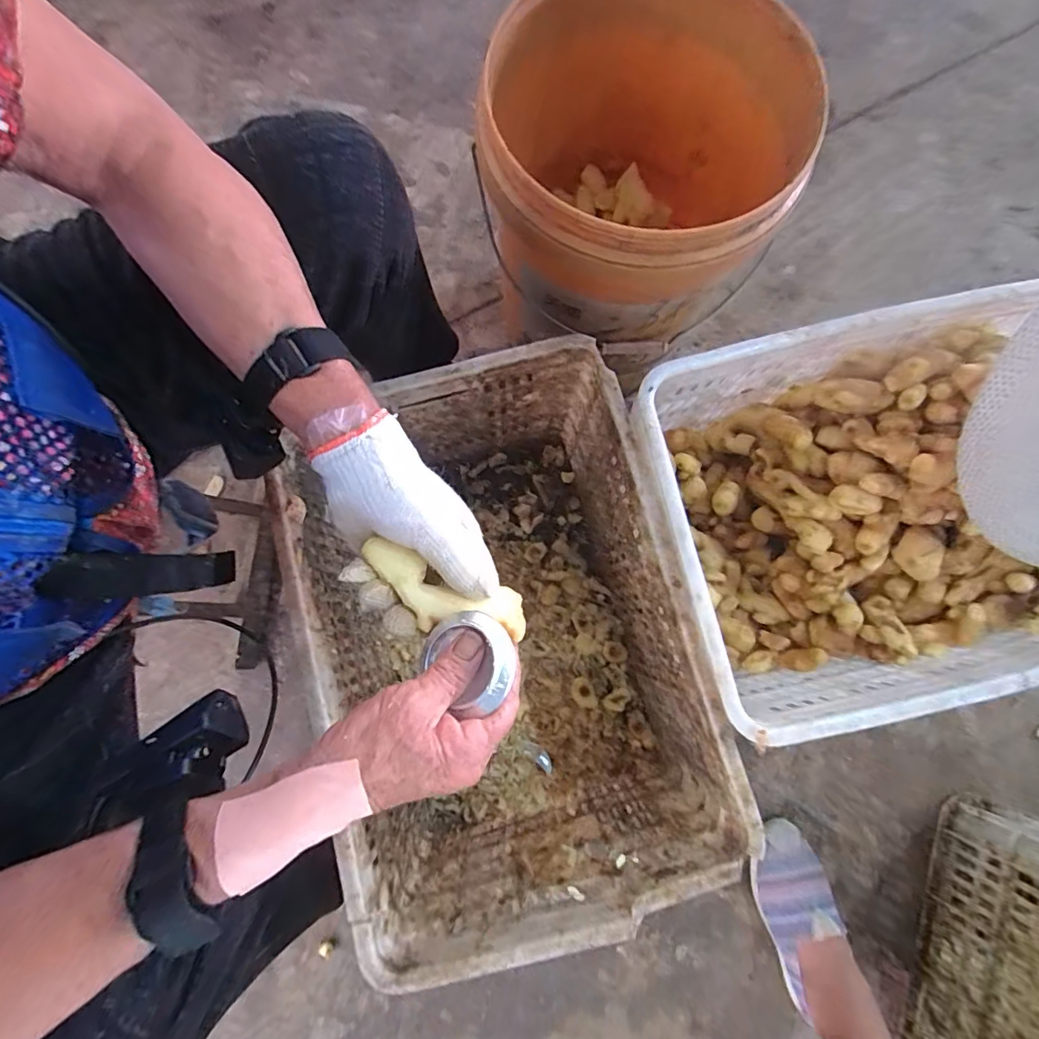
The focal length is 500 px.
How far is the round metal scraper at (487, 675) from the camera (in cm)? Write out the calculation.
Edge pixels: (469, 610), (469, 718)
Real span ~ 6.5 cm
Span in pixels = 718 - 610 = 108 px
Distance = focal length * real span / span in pixels = 500 * 6.5 / 108 = 30.1 cm
